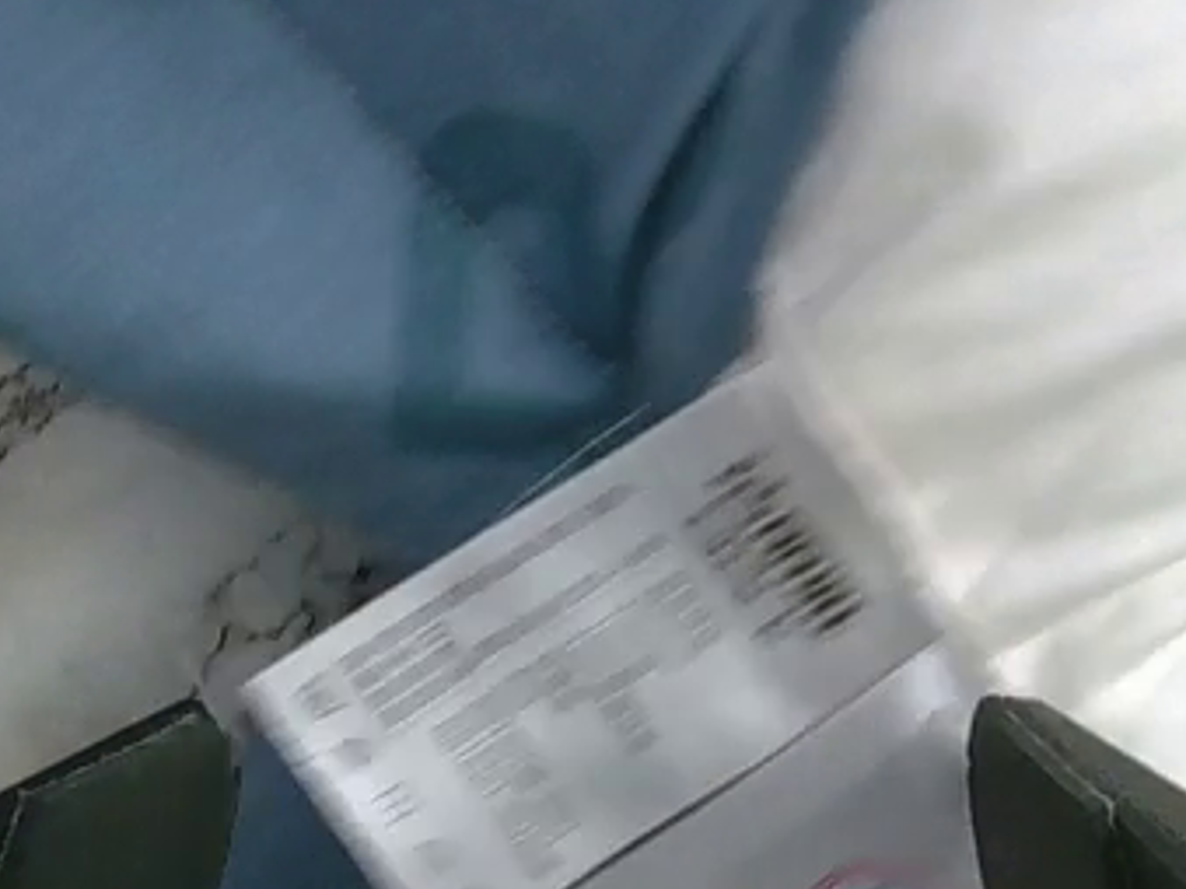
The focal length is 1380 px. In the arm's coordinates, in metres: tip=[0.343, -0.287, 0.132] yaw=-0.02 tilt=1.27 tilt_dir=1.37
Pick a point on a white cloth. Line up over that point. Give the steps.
White cloth: pixel (1184, 306)
Spot straight below the gripper: (597, 731)
Gap right in the picture ≈ 0.039 m
Gap up in the picture ≈ 0.038 m
Picture right, in the arm's axes = (cos(yaw), sin(yaw)) = (cos(-0.02), sin(-0.02)) = (1.000, -0.020)
Picture up, in the arm's axes = (-sin(yaw), cos(yaw)) = (0.020, 1.000)
Move = gap right × picture right + gap up × picture up = 0.039 × (1.000, -0.020) + 0.038 × (0.020, 1.000) = (0.040, 0.037) m
Goal = tip + move = (0.343, -0.287) + (0.040, 0.037) = (0.383, -0.250) m
Length of the move = √(0.040² + 0.037²) = 0.054 m
Already lined up (within 0.02 m)? 0.054 ≥ 0.02, so no
